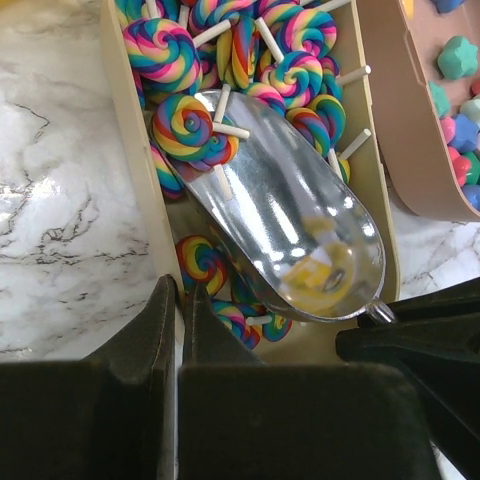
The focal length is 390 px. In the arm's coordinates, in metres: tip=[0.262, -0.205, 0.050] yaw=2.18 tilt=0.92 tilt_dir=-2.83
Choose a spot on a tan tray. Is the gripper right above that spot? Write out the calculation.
Tan tray: at (307, 335)
Going straight down, the gripper lands at: (165, 284)
Error right in the picture ≈ 0.062 m
Error up in the picture ≈ -0.025 m
Picture right, in the arm's axes = (cos(yaw), sin(yaw)) = (cos(2.18), sin(2.18)) = (-0.572, 0.820)
Picture up, in the arm's axes = (-sin(yaw), cos(yaw)) = (-0.820, -0.572)
Move = error right × picture right + error up × picture up = 0.062 × (-0.572, 0.820) + (-0.025) × (-0.820, -0.572) = (-0.015, 0.065) m
Target = tip + move = (0.262, -0.205) + (-0.015, 0.065) = (0.247, -0.140) m
Length of the move = √((-0.015)² + 0.065²) = 0.067 m
Lined up (within 0.02 m)? 0.067 ≥ 0.02, so no
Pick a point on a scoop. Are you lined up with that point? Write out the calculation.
Scoop: at (305, 245)
Going straight down, the gripper lands at: (165, 284)
Error right in the picture ≈ 0.038 m
Error up in the picture ≈ 0.018 m
Picture right, in the arm's axes = (cos(yaw), sin(yaw)) = (cos(2.18), sin(2.18)) = (-0.572, 0.820)
Picture up, in the arm's axes = (-sin(yaw), cos(yaw)) = (-0.820, -0.572)
Move = error right × picture right + error up × picture up = 0.038 × (-0.572, 0.820) + 0.018 × (-0.820, -0.572) = (-0.036, 0.021) m
Target = tip + move = (0.262, -0.205) + (-0.036, 0.021) = (0.226, -0.184) m
Length of the move = √((-0.036)² + 0.021²) = 0.042 m
Lined up (within 0.02 m)? 0.042 ≥ 0.02, so no
